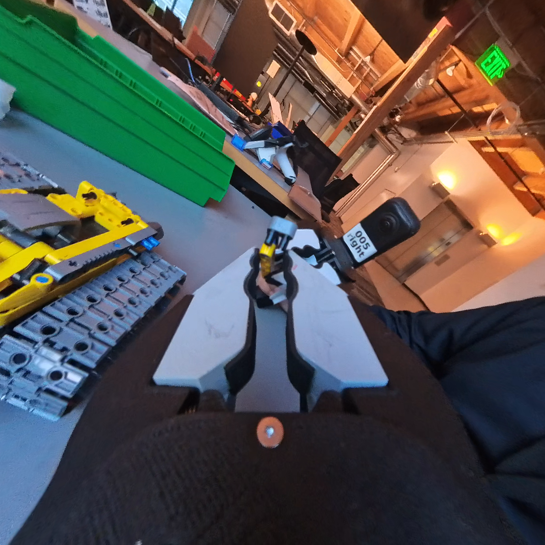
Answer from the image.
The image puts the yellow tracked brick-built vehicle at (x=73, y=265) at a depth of 12.6 centimetres.
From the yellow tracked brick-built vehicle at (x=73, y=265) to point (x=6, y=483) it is 10.0 centimetres.
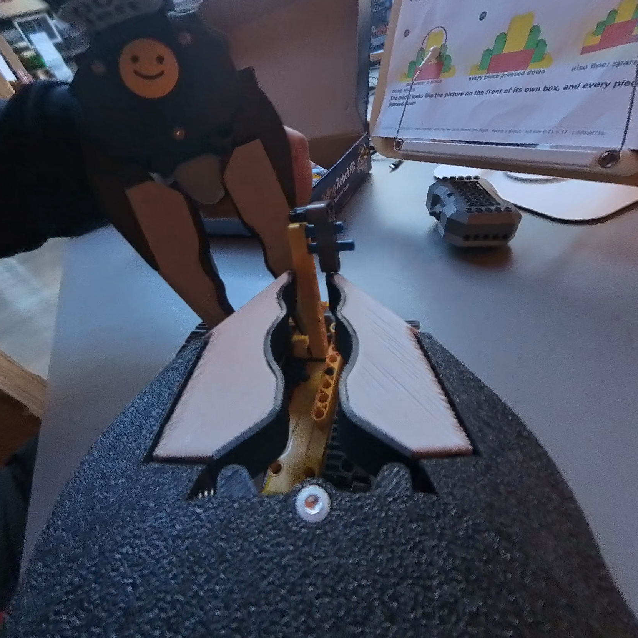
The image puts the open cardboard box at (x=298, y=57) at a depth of 49.2 centimetres.
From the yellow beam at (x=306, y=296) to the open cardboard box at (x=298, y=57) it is 55.3 centimetres.
